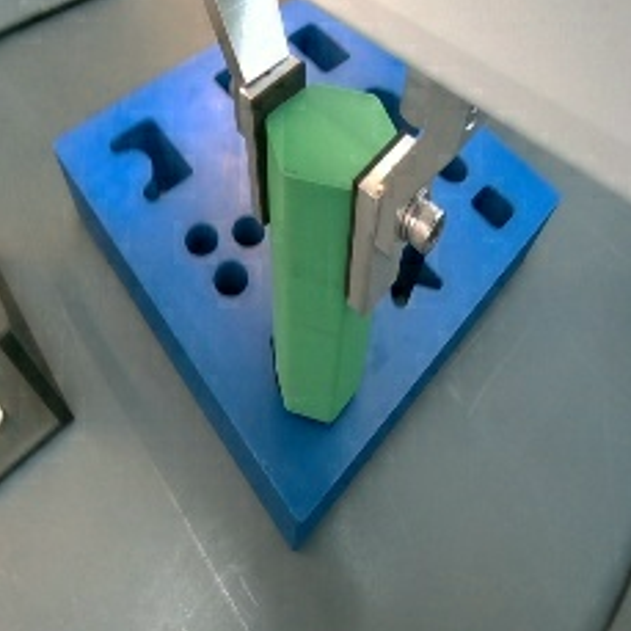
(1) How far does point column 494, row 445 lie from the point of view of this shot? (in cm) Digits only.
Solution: 26.1
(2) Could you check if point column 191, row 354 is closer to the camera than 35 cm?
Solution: Yes.
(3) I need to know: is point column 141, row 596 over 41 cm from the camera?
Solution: No.
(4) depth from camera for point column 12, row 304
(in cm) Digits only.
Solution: 23.9
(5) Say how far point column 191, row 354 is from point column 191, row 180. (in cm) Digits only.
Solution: 9.0
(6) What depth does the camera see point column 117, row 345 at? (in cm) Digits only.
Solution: 26.2
